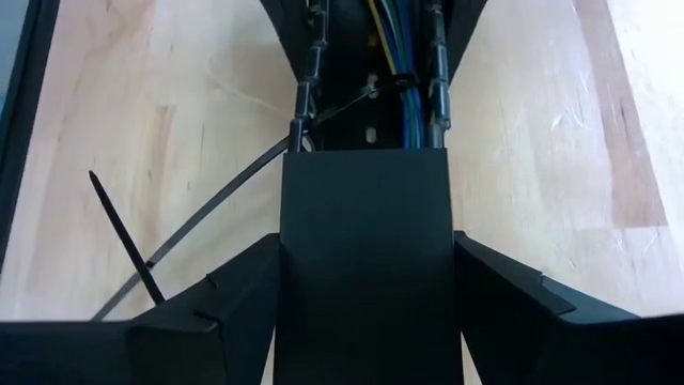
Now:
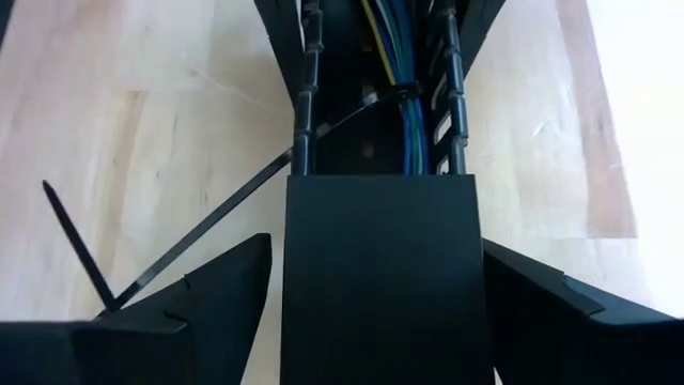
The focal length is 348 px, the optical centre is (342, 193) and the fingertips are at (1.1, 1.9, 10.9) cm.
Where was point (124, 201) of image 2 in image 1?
[160, 211]
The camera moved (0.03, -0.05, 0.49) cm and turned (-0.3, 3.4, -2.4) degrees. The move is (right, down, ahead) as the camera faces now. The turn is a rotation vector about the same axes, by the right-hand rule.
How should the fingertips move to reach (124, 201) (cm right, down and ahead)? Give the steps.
Match in image 1: (160, 211)
Lens distortion: small
Corrected for the turn = (160, 211) rotated by (0.3, -3.4, 2.4) degrees = (132, 201)
Disparity in x = 132 - 124 = 8 px, too small to triangulate
Depth: about 14.0 cm
Right of the camera = (x - centre x) * depth / focal length = (124 - 342) * 14.0 / 348 = -8.8 cm
Down from the camera = (y - centre y) * depth / focal length = (201 - 193) * 14.0 / 348 = 0.3 cm
From the fingertips = (right, down, depth) - fingertips = (-8.8, 0.3, 14.0) - (1.1, 1.9, 10.9) = (-9.9, -1.6, 3.1) cm
If I closed now, would that point be between the fingertips? no
